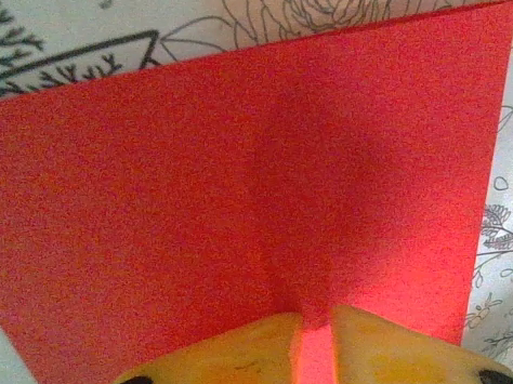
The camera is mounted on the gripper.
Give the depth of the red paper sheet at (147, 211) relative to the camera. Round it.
6 cm
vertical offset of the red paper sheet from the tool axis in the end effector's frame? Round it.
up 4 cm
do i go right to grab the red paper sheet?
no
